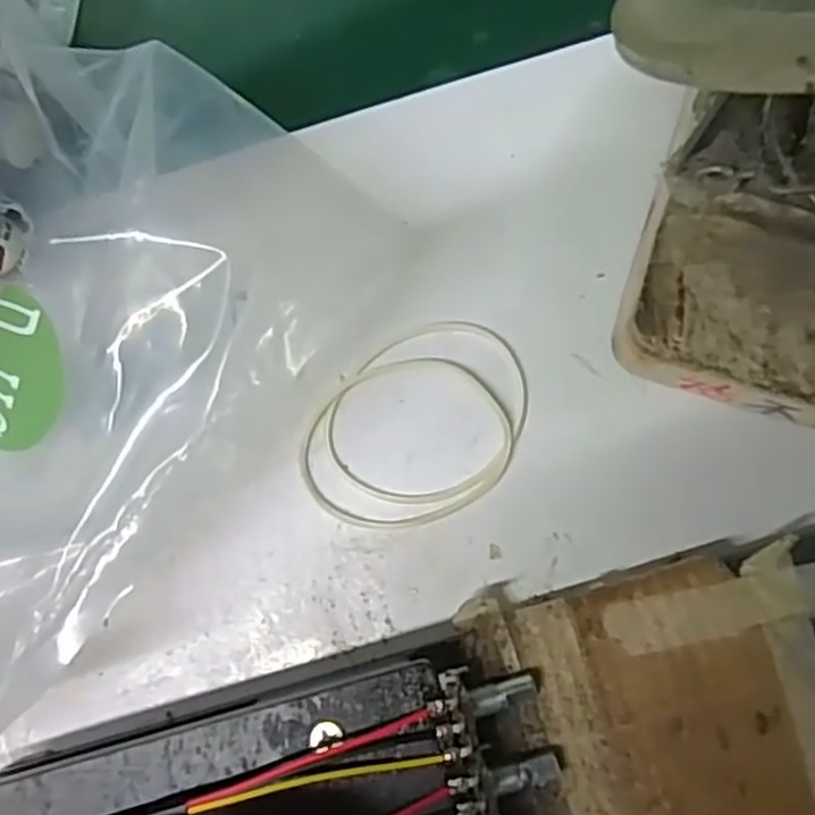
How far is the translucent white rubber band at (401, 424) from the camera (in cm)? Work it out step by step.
Edge pixels: (307, 428), (523, 427)
Real span: about 5.3 cm
Span in the image = sqrt((523 - 307)^2 + (428 - 427)^2) = 216 px
Focal length: about 800 px
Depth = focal length * real span / span in the image = 800 * 5.3 / 216 = 19.6 cm
